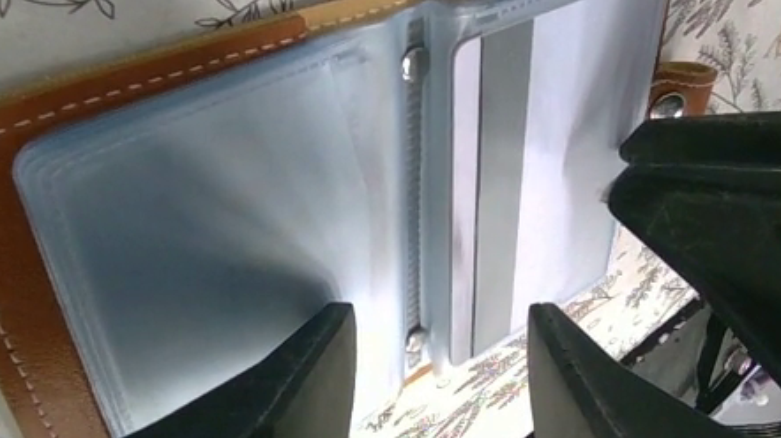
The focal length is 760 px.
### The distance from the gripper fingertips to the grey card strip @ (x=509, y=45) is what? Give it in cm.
5.2

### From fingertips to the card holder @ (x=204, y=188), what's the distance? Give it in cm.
5.4

